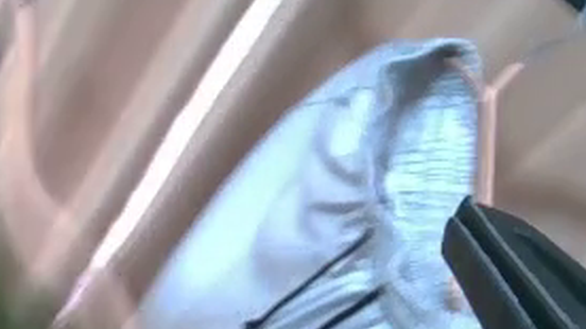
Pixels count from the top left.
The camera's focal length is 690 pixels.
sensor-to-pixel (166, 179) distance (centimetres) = 82
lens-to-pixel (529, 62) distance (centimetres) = 60
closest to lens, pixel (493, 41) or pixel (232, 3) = pixel (493, 41)
